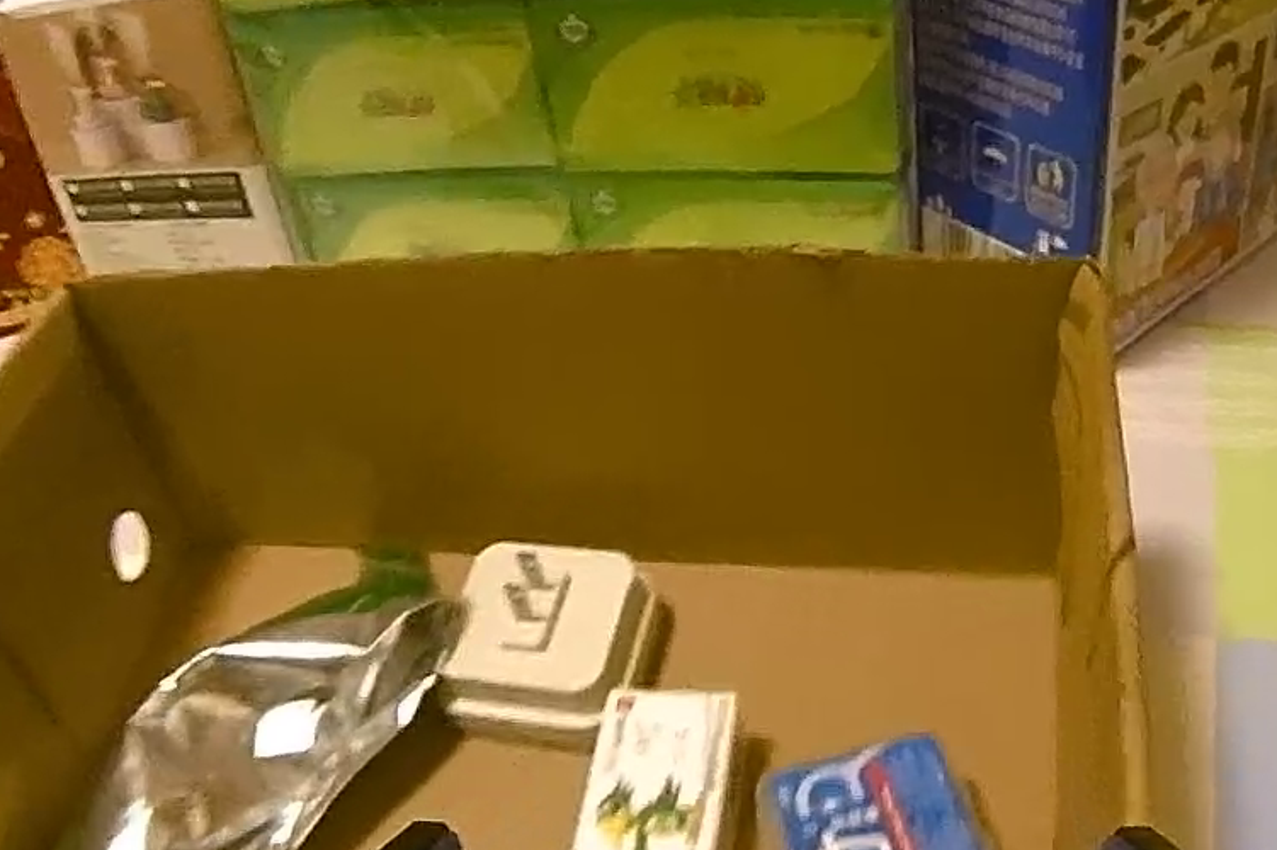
[request] To place the open cardboard box at x=580, y=369 at the silver foil pouch, would a person move it down or up in the picture?
[reply] down
[request] Down or up in the picture: which way must the open cardboard box at x=580, y=369 go to end up at the white plug adapter?
[reply] down
[request] In the picture, is the open cardboard box at x=580, y=369 further left or further right than the silver foil pouch?
[reply] right
